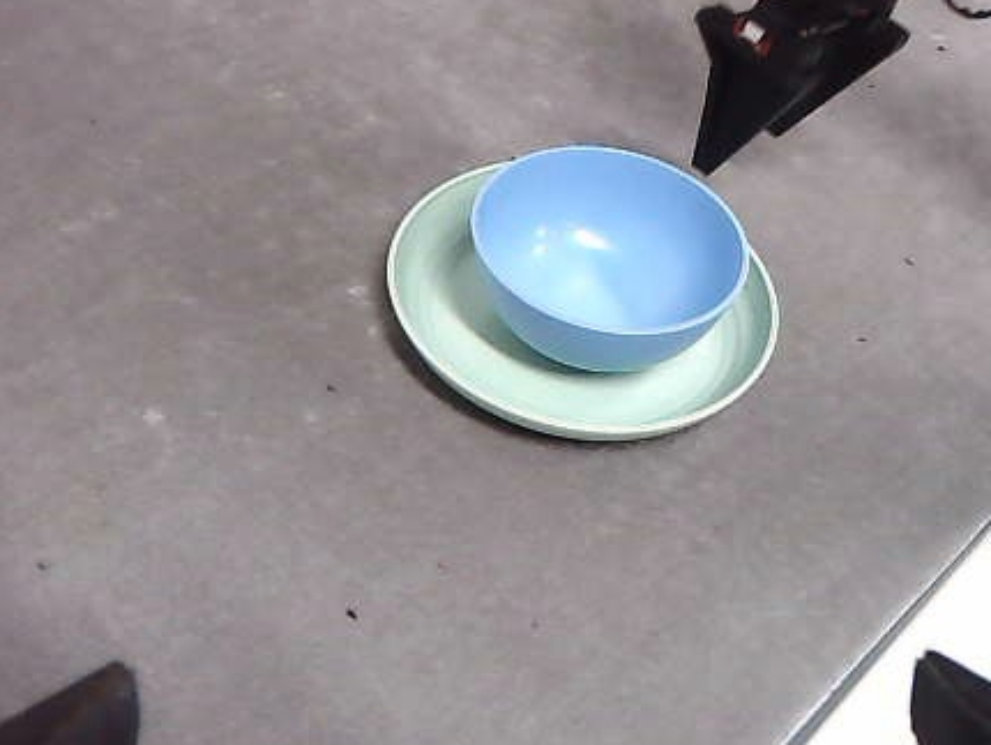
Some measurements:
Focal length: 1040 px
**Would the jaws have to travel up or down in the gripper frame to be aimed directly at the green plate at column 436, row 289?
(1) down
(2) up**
1

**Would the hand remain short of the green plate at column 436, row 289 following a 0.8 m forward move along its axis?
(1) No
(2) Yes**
1

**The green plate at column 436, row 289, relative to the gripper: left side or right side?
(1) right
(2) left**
2

